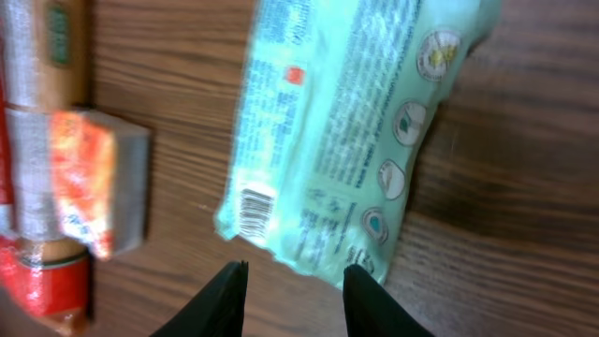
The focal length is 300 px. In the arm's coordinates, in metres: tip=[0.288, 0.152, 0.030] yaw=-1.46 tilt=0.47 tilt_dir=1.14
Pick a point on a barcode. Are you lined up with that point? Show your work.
Barcode: at (256, 201)
Where the gripper would land: (317, 251)
Gap right in the image ≈ -0.026 m
Gap up in the image ≈ 0.016 m
Image right, in the arm's axes = (cos(yaw), sin(yaw)) = (cos(-1.46), sin(-1.46)) = (0.111, -0.994)
Image up, in the arm's axes = (-sin(yaw), cos(yaw)) = (0.994, 0.111)
Move = gap right × image right + gap up × image up = -0.026 × (0.111, -0.994) + 0.016 × (0.994, 0.111) = (0.013, 0.028) m
New position = tip + move = (0.288, 0.152) + (0.013, 0.028) = (0.301, 0.180) m
Length of the move = √(0.013² + 0.028²) = 0.031 m
Lined up (within 0.02 m)? 0.031 ≥ 0.02, so no
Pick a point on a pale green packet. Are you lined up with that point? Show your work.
Pale green packet: at (354, 62)
Where the gripper would land: (317, 251)
Gap right in the image ≈ 0.012 m
Gap up in the image ≈ 0.066 m
Image right, in the arm's axes = (cos(yaw), sin(yaw)) = (cos(-1.46), sin(-1.46)) = (0.111, -0.994)
Image up, in the arm's axes = (-sin(yaw), cos(yaw)) = (0.994, 0.111)
Move = gap right × image right + gap up × image up = 0.012 × (0.111, -0.994) + 0.066 × (0.994, 0.111) = (0.067, -0.005) m
New position = tip + move = (0.288, 0.152) + (0.067, -0.005) = (0.355, 0.147) m
Length of the move = √(0.067² + (-0.005)²) = 0.067 m
Lined up (within 0.02 m)? 0.067 ≥ 0.02, so no
